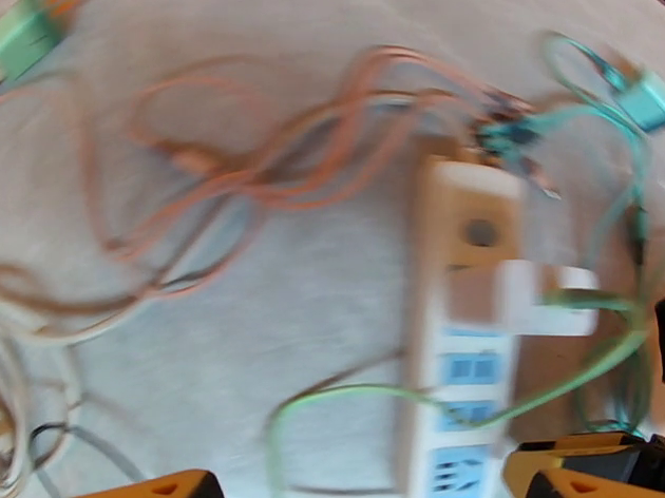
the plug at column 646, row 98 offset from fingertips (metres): right 0.205, up 0.077, forward 0.227
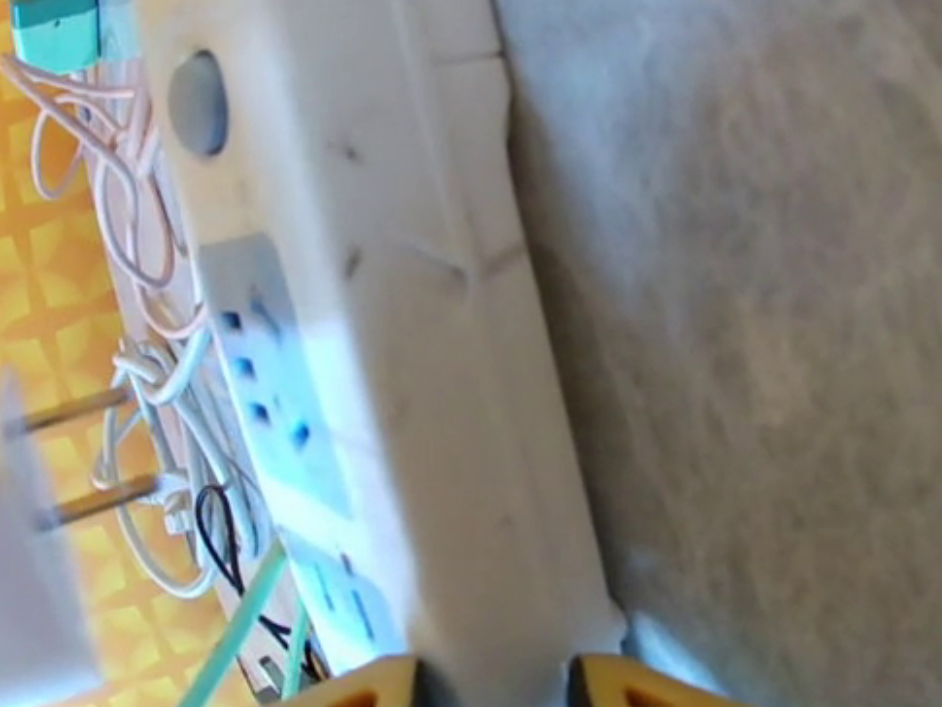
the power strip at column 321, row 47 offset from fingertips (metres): left 0.020, up 0.067, forward 0.020
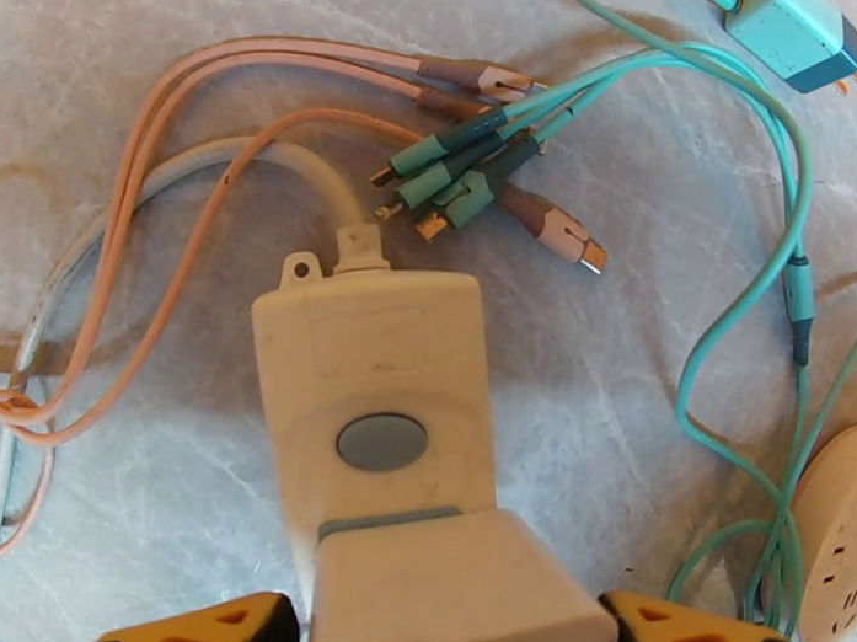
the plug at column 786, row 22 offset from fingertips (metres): right 0.119, up 0.133, forward 0.093
